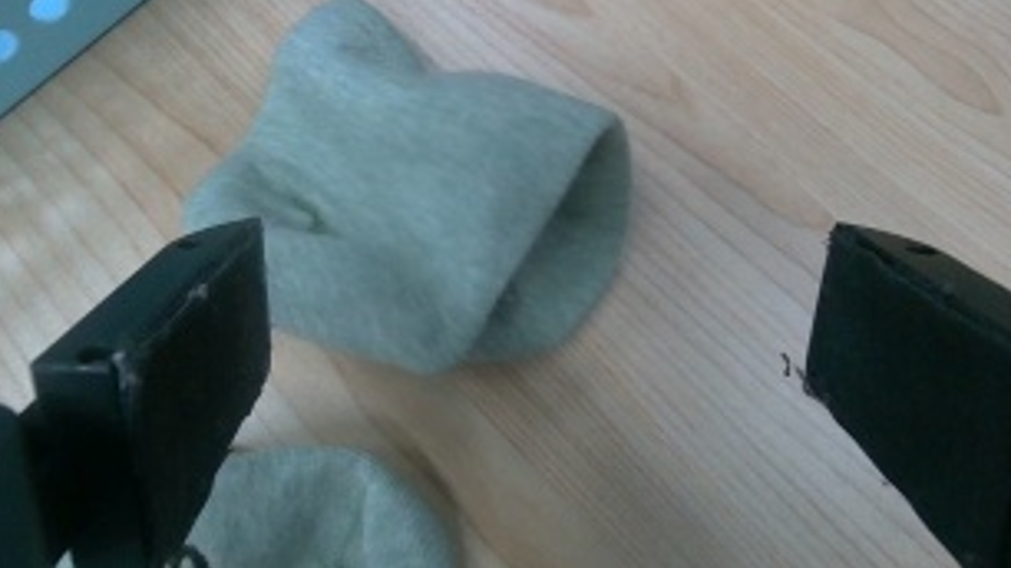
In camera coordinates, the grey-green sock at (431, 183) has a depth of 0.15m.
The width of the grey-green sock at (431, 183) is 0.06m.
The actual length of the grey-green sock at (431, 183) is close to 0.09m.
